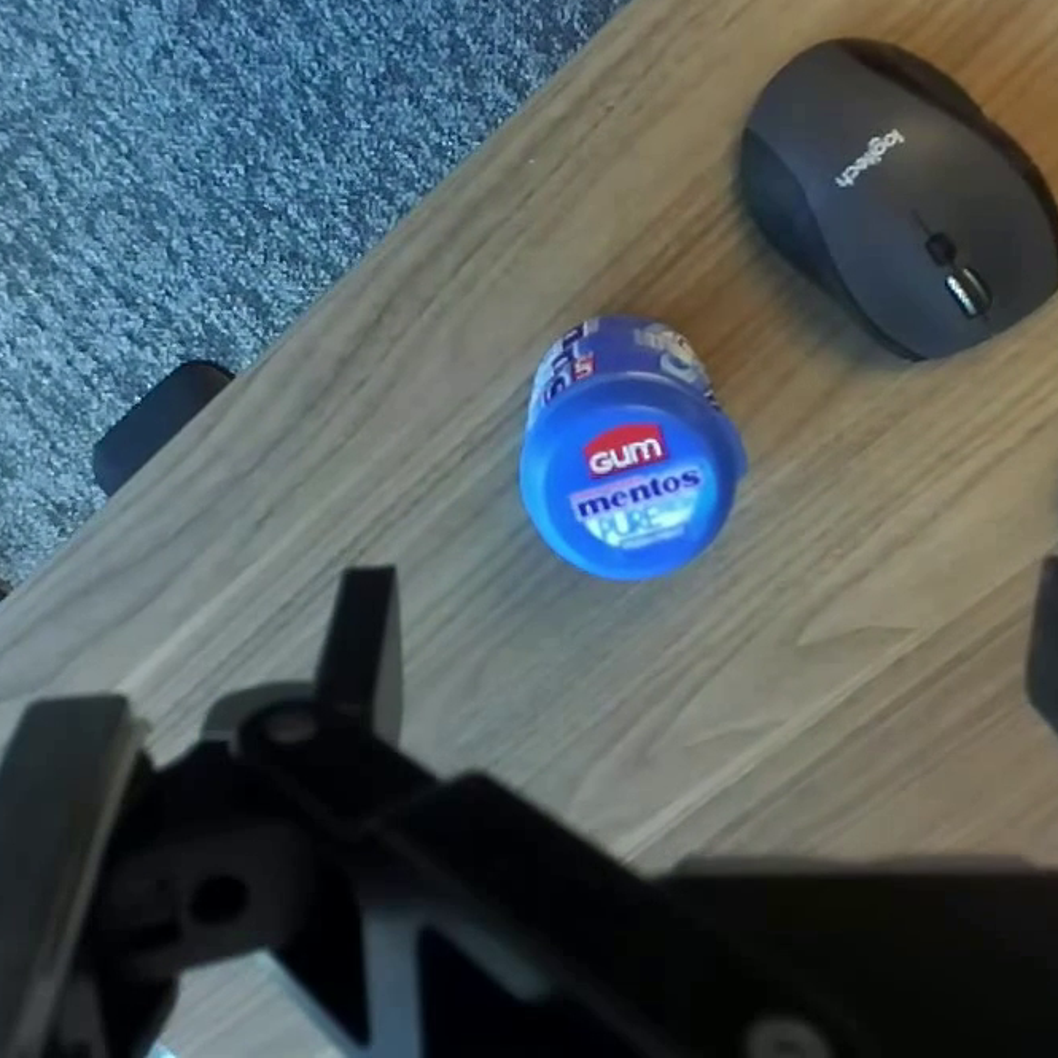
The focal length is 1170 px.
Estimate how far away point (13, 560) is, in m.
1.259
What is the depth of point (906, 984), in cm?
8.4
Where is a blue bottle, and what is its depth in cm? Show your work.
Location: (635, 455)
Edges: (523, 500), (714, 401)
Span in the image = sqrt((714 - 523)^2 + (500 - 401)^2) = 215 px
Physical span: about 5.5 cm
Distance = focal length * physical span / span in the image = 1170 * 5.5 / 215 = 29.9 cm
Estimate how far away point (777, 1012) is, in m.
0.071
